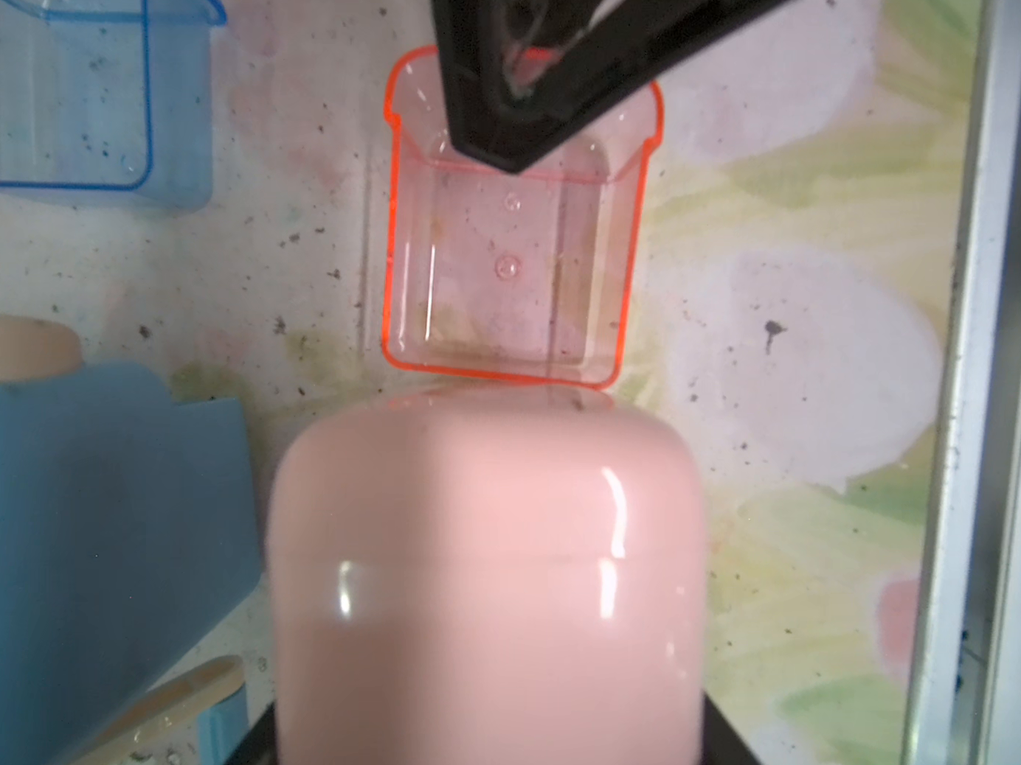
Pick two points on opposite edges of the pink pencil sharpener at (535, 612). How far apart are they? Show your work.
Real size ≈ 5.0 cm
Endpoints: (273, 612), (705, 612)
Size in pixels = 705 - 273 = 432 px
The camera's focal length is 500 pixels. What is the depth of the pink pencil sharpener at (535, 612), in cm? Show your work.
Distance = focal length · real size / size in pixels = 500 · 5.0 / 432 = 5.8 cm
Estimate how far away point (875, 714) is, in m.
0.134
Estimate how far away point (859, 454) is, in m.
0.131
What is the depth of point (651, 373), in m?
0.132
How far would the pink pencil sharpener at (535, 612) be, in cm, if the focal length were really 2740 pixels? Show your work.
Distance = focal length · real size / size in pixels = 2740 · 5.0 / 432 = 31.7 cm
